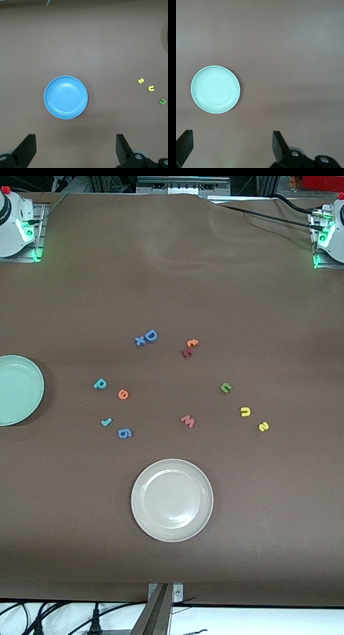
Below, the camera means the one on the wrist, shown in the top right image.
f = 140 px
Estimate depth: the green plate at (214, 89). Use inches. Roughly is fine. The green plate at (214, 89) lies at roughly 22 inches from the camera.
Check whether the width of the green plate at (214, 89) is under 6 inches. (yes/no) no
